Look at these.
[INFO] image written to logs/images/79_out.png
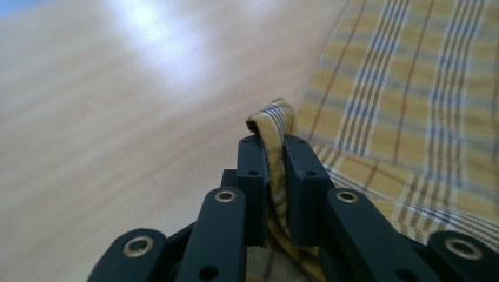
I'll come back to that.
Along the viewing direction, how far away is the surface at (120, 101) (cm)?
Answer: Approximately 20.2cm.
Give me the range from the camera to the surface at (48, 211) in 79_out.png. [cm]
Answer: The camera is 15.3cm from the surface at (48, 211) in 79_out.png.
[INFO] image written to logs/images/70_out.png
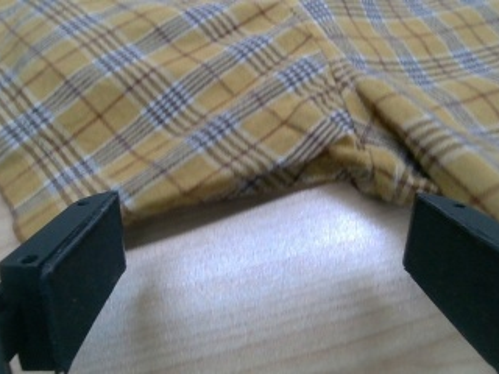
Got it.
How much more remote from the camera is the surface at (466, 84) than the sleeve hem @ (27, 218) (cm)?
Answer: Depth difference is 3.4cm.
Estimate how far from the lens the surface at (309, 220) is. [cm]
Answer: Maybe 12.3cm.
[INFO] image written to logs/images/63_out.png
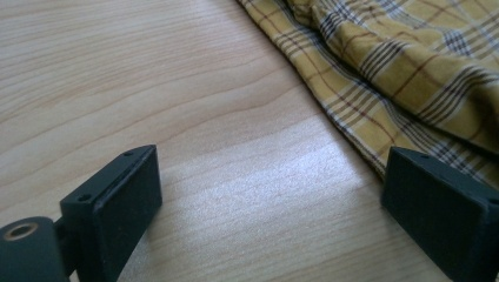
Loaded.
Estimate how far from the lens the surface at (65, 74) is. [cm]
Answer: 12.9cm from the camera.
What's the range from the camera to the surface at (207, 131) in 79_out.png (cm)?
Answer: About 17.6cm from the camera.
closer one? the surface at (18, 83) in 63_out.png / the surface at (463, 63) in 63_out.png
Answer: The surface at (463, 63) in 63_out.png, it seems.
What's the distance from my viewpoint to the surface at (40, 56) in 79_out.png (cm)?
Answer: It's about 24.9cm away.
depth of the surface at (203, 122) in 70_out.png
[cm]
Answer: 13.5cm from the camera.
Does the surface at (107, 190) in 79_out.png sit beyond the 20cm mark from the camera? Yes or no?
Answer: No
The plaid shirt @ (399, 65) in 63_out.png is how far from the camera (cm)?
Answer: Approximately 10.6cm.
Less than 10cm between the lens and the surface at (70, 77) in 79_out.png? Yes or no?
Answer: No
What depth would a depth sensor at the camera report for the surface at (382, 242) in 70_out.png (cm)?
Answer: Looks like 12.0cm.
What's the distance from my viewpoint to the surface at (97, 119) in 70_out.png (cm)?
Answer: About 13.8cm from the camera.
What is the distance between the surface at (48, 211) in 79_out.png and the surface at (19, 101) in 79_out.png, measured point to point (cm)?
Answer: They're about 12.1cm apart.
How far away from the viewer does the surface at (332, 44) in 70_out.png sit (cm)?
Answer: Roughly 15.2cm.
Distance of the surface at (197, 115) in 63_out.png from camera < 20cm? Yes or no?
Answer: Yes
